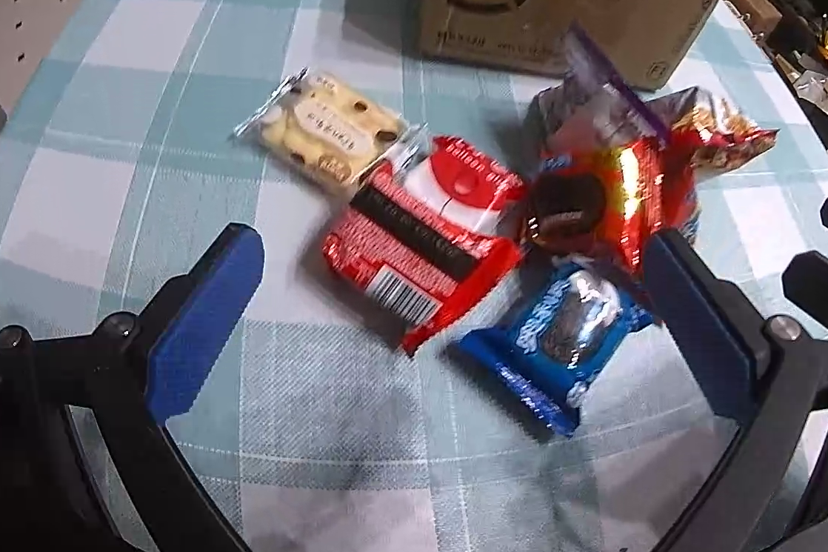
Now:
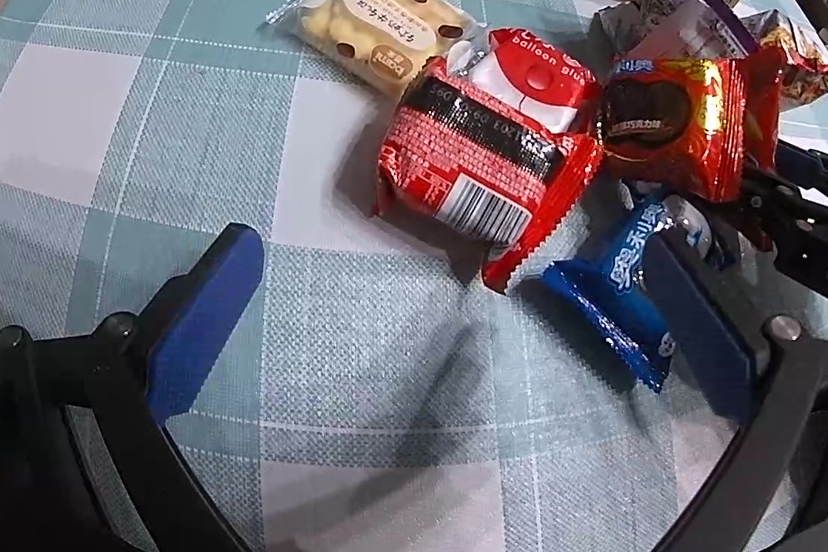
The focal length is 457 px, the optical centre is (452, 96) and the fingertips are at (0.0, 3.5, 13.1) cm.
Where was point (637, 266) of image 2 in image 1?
[543, 333]
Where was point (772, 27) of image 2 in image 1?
[688, 109]
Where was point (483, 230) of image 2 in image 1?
[397, 310]
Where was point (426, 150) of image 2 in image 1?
[359, 244]
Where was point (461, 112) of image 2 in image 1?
[391, 216]
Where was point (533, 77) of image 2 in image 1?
[460, 182]
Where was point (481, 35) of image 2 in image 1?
[416, 136]
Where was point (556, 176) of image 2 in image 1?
[468, 274]
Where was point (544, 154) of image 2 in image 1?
[455, 257]
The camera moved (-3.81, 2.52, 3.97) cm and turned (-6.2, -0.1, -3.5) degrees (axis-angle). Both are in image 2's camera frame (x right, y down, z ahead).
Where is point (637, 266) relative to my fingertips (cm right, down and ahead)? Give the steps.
In image 1: (543, 333)
Lens distortion: too large to triangulate
Estimated depth ≈ 16.5 cm
Right of the camera ≈ 7.5 cm
Down from the camera ≈ 6.9 cm
From the fingertips = (right, down, depth) − fingertips = (7.5, 6.9, 16.5) − (0.0, 3.5, 13.1) = (7.5, 3.4, 3.4) cm
Between the fingers? no
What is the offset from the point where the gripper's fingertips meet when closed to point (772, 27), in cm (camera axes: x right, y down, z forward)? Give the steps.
In image 1: (688, 109)
Lens distortion: too large to triangulate
Estimated depth ≈ 21.5 cm
Right of the camera ≈ 18.6 cm
Down from the camera ≈ -4.0 cm
From the fingertips = (right, down, depth) − fingertips = (18.6, -4.0, 21.5) − (0.0, 3.5, 13.1) = (18.6, -7.5, 8.4) cm
Between the fingers? no
